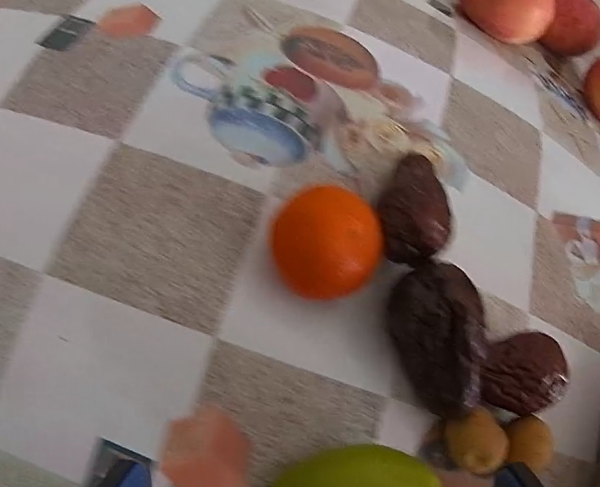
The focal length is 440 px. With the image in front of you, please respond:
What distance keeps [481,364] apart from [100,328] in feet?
0.449

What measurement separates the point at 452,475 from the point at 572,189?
186mm

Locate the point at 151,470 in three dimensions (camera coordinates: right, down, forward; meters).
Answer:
(-0.048, 0.069, 0.120)

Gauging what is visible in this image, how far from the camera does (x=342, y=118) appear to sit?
0.654 feet

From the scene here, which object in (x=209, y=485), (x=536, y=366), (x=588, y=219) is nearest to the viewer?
(x=209, y=485)

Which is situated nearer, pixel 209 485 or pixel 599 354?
pixel 209 485

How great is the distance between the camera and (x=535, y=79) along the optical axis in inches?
10.85

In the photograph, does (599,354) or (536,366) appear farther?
(599,354)

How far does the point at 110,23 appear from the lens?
18.8 cm

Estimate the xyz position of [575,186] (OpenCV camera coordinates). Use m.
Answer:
(0.168, -0.044, 0.235)

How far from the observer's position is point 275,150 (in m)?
0.183

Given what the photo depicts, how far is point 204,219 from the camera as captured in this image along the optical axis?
0.530 feet

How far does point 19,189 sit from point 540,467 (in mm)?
231

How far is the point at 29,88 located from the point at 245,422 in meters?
0.171

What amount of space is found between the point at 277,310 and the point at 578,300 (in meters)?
0.167

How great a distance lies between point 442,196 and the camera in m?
0.162

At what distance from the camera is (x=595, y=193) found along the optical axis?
23.9cm

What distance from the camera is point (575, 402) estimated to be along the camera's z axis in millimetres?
179

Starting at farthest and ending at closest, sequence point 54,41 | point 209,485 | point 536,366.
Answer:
point 54,41 → point 536,366 → point 209,485

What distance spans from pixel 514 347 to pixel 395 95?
0.448 ft

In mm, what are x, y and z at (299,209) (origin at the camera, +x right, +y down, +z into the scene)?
(0, -11, 142)

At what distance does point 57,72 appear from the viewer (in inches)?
6.71

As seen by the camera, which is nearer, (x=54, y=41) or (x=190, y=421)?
(x=190, y=421)
